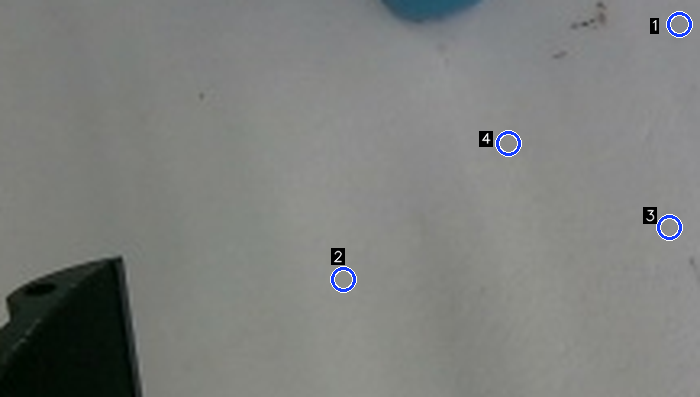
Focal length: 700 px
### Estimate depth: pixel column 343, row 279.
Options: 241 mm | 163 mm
241 mm

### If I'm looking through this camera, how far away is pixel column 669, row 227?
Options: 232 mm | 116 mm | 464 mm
232 mm

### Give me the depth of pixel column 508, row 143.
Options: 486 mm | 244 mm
244 mm

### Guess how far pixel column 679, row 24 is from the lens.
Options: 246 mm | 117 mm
246 mm

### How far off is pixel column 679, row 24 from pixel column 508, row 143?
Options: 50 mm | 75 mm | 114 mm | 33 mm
75 mm

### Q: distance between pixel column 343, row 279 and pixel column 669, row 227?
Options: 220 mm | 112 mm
112 mm

